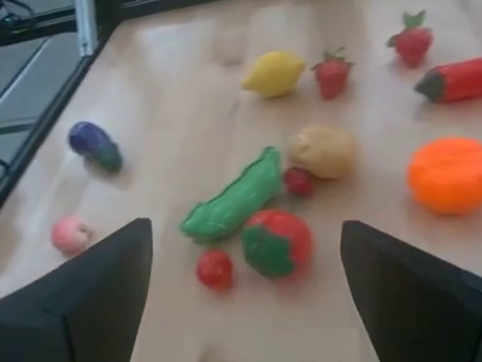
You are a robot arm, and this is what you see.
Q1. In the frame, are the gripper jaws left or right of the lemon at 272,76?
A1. left

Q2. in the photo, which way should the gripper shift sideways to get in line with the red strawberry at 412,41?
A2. right

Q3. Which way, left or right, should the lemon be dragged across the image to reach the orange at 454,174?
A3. right

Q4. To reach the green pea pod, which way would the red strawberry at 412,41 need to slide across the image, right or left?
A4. left

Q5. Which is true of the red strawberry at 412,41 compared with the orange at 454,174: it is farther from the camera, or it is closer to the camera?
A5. farther

